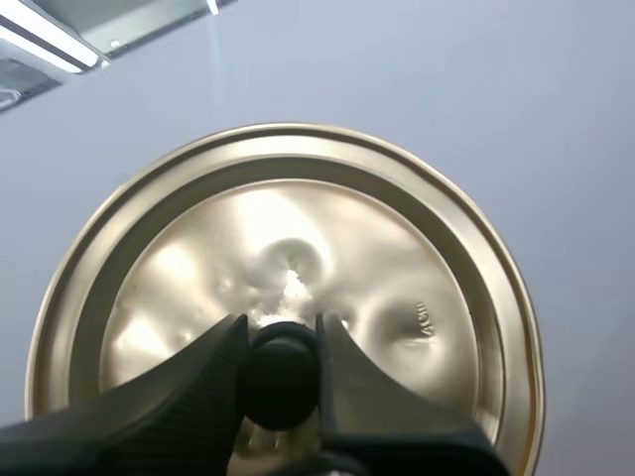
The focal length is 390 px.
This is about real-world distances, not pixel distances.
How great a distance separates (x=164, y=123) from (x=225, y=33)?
3.15 inches

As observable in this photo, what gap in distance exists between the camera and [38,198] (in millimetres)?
265

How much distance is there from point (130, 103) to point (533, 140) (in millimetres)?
285

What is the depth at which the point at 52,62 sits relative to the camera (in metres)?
1.912

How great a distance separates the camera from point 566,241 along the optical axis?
0.256 m

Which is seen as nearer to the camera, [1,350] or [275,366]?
[275,366]

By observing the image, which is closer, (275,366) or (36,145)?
(275,366)

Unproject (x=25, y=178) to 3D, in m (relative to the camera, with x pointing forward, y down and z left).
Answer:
(0.268, -0.038, 0.208)

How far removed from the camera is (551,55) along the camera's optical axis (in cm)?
27.3

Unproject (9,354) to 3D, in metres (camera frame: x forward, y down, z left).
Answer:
(0.249, 0.080, 0.203)

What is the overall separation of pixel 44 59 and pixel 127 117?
7.081 ft

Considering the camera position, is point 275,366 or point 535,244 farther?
point 535,244

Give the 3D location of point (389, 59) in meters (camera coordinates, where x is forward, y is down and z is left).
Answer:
(0.277, -0.125, -0.048)

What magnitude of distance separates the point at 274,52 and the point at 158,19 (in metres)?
2.310

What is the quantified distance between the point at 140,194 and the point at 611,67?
1.028 feet

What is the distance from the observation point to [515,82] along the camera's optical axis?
0.273m

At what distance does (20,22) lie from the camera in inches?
63.33

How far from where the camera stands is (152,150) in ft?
0.874

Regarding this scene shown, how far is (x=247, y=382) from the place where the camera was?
10.9 centimetres

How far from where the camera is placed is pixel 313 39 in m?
0.278

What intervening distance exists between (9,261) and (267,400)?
24.9 cm
